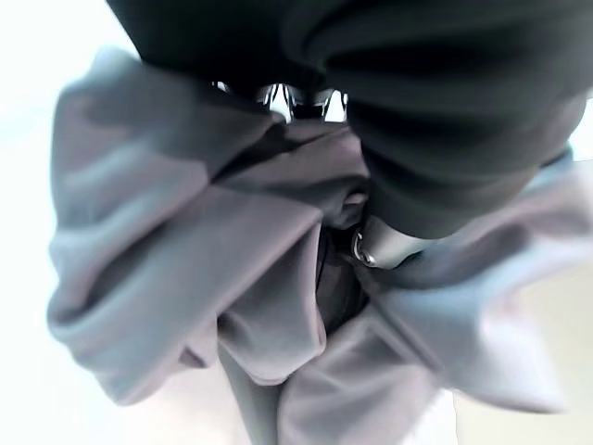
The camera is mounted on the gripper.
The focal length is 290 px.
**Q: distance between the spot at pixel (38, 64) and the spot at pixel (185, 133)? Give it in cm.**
9.5

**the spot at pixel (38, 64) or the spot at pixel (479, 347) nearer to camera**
spot at pixel (479, 347)

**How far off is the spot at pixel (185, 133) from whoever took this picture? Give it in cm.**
8.1

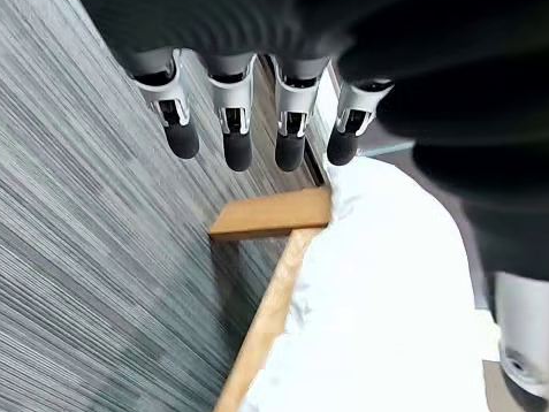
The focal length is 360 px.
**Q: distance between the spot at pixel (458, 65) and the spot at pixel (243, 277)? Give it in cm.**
101.2

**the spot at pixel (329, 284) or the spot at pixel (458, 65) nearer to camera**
spot at pixel (458, 65)

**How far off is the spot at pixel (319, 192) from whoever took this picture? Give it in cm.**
86.6

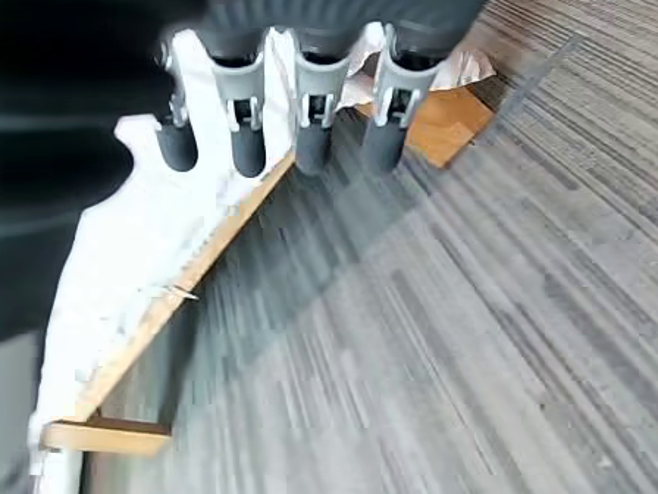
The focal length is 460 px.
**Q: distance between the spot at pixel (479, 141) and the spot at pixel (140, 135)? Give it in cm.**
58.0

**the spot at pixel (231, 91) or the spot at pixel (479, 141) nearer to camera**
spot at pixel (231, 91)

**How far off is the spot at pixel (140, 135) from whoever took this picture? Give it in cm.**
66.3

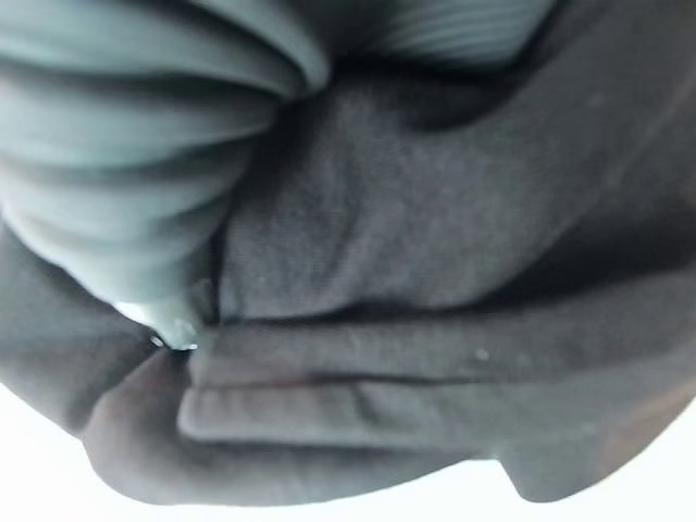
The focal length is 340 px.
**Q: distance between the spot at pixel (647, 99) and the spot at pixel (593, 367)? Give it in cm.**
5.6

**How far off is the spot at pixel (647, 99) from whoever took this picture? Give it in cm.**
6.5

